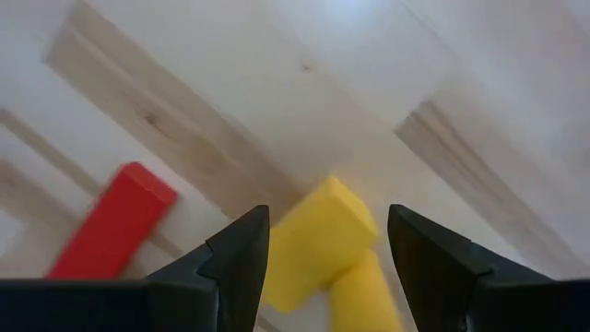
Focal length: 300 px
Tell me which way, left or right, the TCP should go for the red block seen at <138, 198>. Answer in JSON.
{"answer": "left"}
What is the projected distance from the fingertips to the red block seen at <138, 198> along the approach direction (mm)? Answer in JSON.
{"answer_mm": 37}
What is the Euclidean distance from the gripper fingertips to the yellow block seen at <324, 233> (mm)? Answer in JSON.
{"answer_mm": 21}
